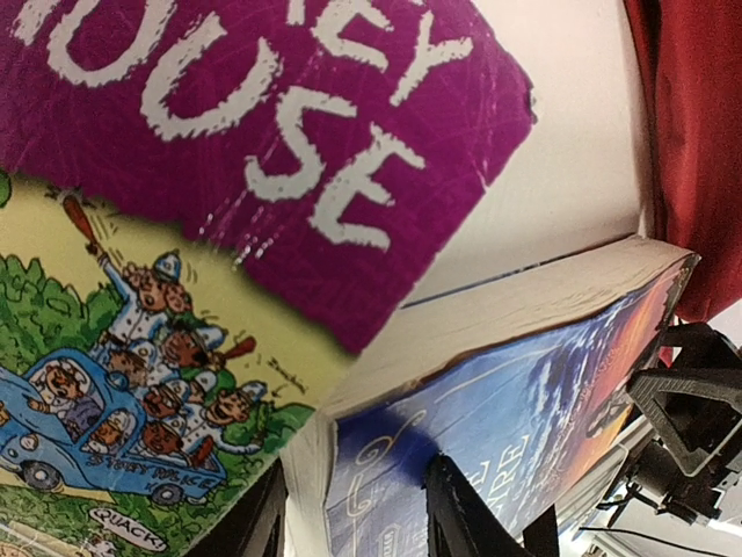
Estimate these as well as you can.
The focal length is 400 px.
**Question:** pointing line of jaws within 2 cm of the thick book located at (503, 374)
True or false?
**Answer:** false

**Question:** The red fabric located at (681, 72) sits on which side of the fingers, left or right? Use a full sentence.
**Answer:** To center on the red fabric located at (681, 72), the arm must translate right.

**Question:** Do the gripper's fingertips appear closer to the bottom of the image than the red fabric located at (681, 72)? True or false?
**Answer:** True.

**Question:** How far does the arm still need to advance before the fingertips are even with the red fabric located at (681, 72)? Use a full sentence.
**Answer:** The axial distance from the jaws to the red fabric located at (681, 72) is 8.7 cm.

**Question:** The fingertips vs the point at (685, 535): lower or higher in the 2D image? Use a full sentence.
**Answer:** In the 2D image, the fingertips appear higher than the point at (685, 535).

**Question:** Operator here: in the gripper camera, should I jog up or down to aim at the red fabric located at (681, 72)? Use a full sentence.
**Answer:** To point straight at the red fabric located at (681, 72), the robot's hand shifts in its camera picture up.

